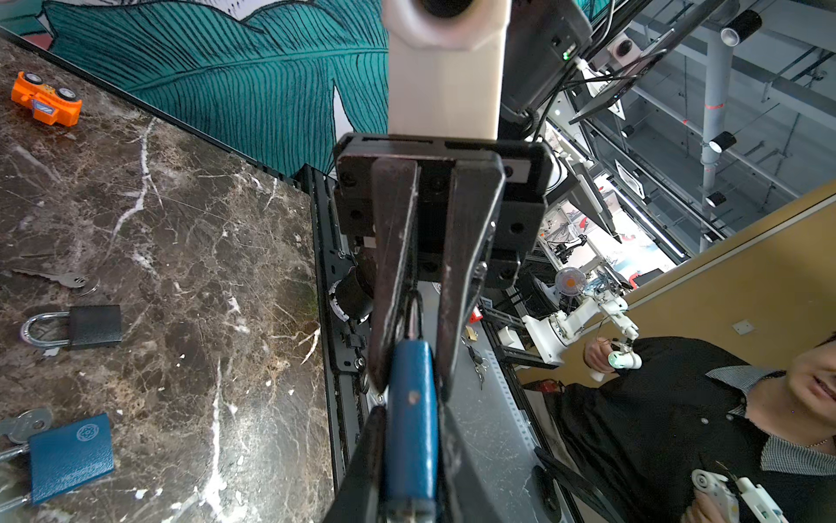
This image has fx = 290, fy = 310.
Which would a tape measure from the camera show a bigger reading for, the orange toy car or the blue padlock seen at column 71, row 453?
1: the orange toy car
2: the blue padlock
1

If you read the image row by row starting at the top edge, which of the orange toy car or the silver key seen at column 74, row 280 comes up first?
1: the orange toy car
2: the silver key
1

